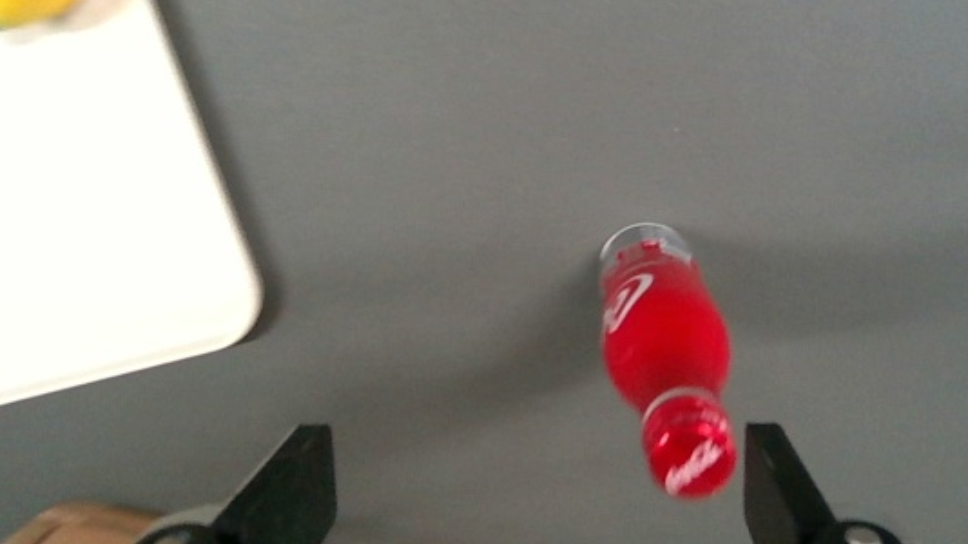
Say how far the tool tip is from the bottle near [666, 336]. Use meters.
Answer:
0.111 meters
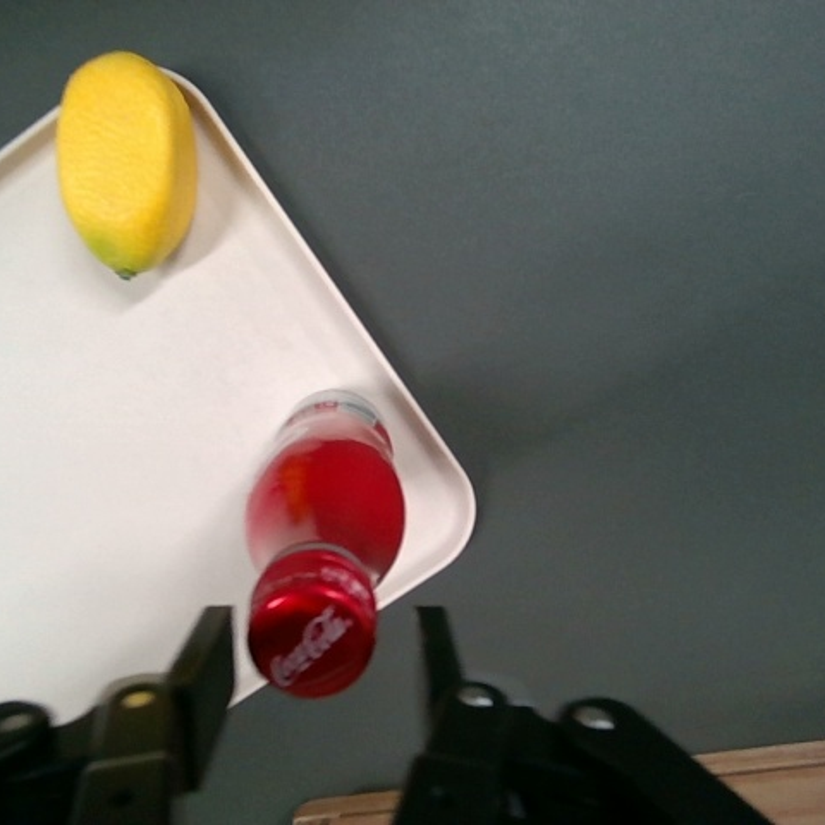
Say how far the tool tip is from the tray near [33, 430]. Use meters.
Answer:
0.216 meters
